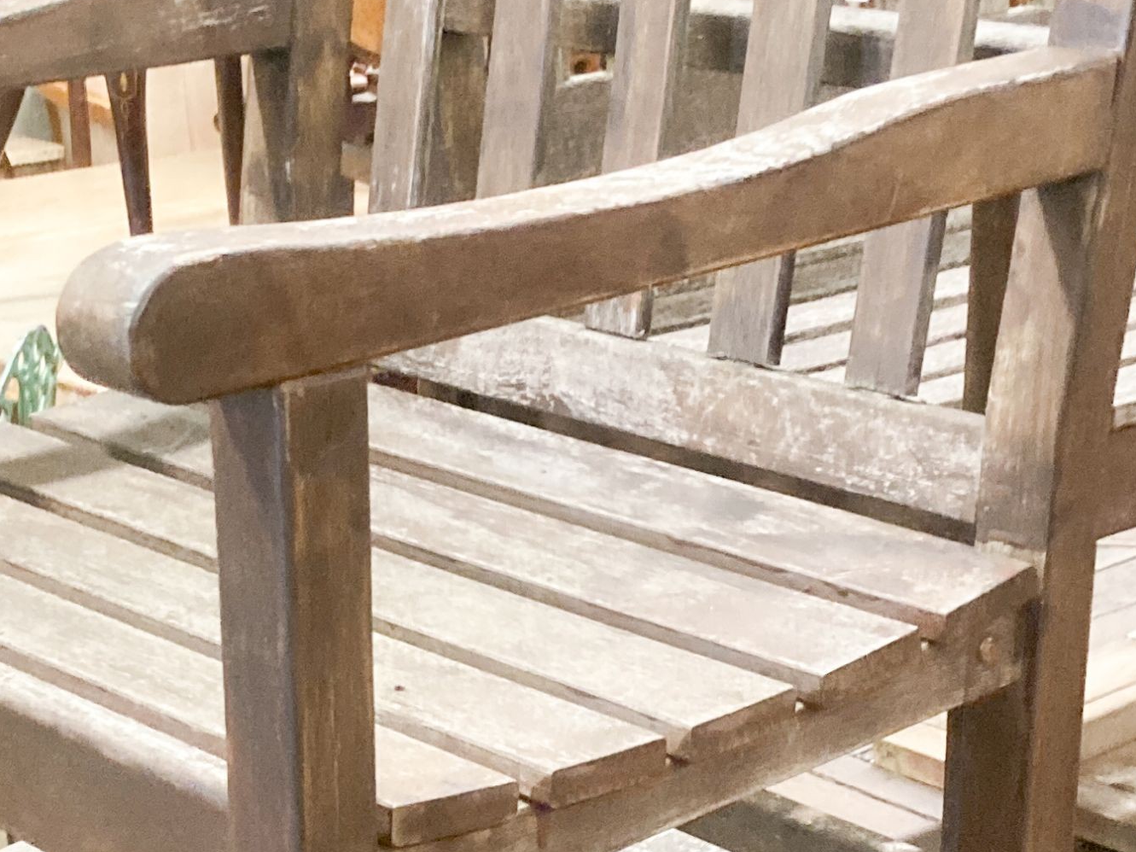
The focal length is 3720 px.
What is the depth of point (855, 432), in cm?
188.5
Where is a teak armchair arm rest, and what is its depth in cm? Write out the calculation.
Location: (573, 238)
Edge pixels: (72, 351), (1106, 105)
Size in the image = sqrt((1106 - 72)^2 + (351 - 105)^2) = 1063 px
Physical size ≈ 43.6 cm
Distance from the camera = focal length * physical size / size in the image = 3720 * 43.6 / 1063 = 152.6 cm
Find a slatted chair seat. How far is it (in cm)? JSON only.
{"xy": [471, 583], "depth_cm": 184.2}
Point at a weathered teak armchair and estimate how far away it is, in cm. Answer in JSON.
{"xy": [434, 556], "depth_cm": 187.6}
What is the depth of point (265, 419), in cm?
144.8
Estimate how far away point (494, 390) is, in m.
2.079
